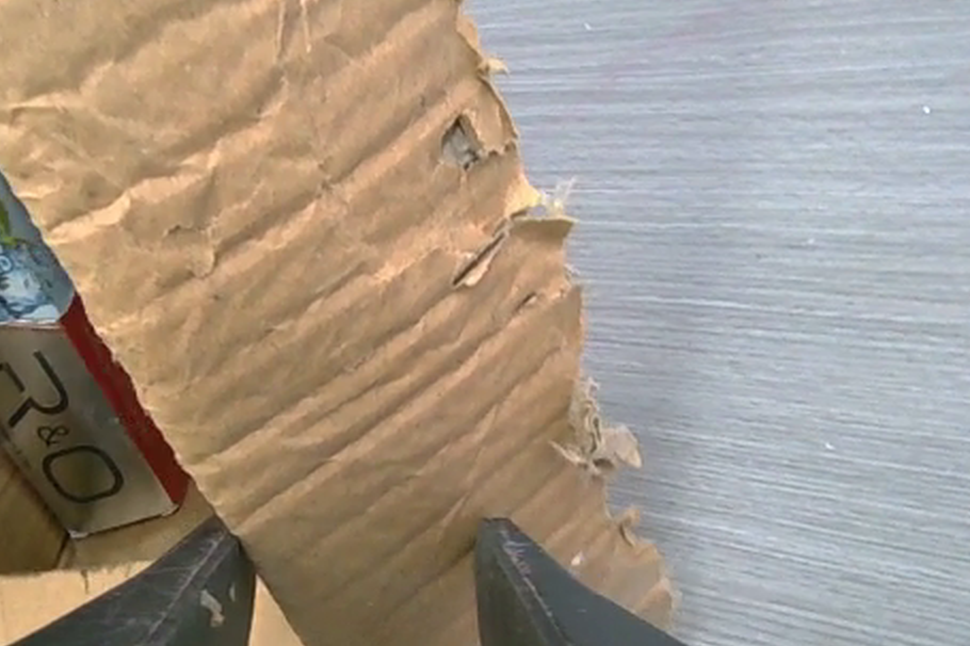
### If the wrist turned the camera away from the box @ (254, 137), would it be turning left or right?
right

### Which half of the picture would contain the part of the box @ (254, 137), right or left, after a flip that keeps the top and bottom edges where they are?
right

